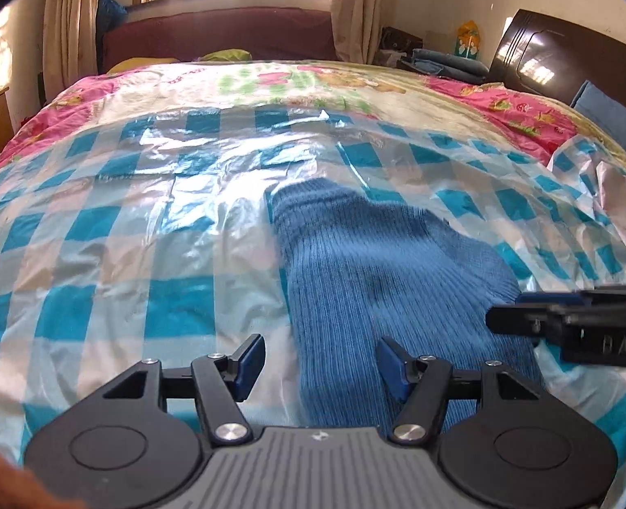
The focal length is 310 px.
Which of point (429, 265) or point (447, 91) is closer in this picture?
point (429, 265)

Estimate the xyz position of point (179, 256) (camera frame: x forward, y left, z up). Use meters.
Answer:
(0.251, 0.118, -0.001)

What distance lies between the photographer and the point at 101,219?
268 millimetres

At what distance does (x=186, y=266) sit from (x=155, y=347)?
0.258 ft

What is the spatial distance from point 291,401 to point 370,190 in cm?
26.1

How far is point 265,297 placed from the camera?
234mm

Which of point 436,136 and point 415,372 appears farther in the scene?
point 436,136

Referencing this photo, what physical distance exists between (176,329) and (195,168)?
230mm

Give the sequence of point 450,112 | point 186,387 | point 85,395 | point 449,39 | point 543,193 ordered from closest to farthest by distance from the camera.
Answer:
point 186,387
point 85,395
point 543,193
point 450,112
point 449,39

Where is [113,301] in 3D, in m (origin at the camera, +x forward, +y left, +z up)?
(0.208, 0.163, -0.036)

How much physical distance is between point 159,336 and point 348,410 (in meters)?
0.143

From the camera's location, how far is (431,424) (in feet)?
0.195

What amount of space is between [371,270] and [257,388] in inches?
4.36

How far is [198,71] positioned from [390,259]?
0.914 m

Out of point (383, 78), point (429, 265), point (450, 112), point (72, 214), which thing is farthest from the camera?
point (383, 78)

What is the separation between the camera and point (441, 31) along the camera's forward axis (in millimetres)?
1522

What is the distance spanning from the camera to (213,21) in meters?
1.473

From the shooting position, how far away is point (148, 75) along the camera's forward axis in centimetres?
75.3

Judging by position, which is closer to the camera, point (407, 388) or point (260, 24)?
point (407, 388)

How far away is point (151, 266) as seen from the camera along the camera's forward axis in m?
0.238

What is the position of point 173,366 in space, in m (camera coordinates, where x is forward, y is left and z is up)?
(0.182, 0.095, -0.075)

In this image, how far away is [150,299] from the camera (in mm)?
216

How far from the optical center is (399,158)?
414 millimetres
